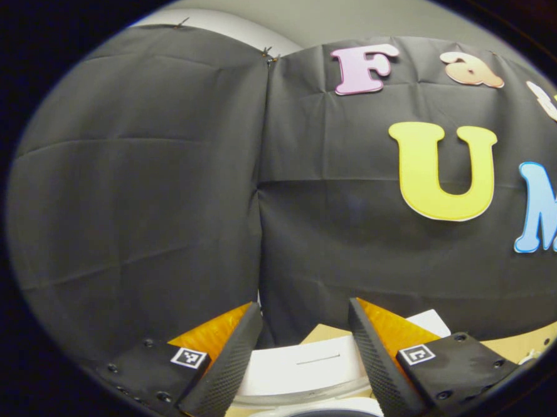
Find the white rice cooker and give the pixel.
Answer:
(306, 371)

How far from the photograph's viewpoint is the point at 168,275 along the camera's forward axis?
578mm

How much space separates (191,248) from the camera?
65.0 centimetres

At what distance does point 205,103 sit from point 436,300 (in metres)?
1.102

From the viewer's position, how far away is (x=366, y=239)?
0.577 m

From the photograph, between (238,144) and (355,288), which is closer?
(355,288)

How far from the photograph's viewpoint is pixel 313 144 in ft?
2.303

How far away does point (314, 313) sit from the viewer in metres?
0.710

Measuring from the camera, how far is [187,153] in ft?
2.007

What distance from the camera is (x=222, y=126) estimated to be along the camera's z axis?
69.9cm

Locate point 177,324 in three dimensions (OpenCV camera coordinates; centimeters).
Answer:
(-41.0, 49.5, 57.7)

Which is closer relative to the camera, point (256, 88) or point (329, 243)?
point (329, 243)

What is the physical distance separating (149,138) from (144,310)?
0.639 m

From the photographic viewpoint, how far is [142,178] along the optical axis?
1.644 ft

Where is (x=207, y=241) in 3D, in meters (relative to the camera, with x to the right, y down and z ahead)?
(-0.263, 0.137, 0.697)

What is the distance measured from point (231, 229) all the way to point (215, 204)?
0.131m

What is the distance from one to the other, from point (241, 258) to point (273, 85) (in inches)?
37.14

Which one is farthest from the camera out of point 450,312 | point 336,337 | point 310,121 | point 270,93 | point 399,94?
point 270,93
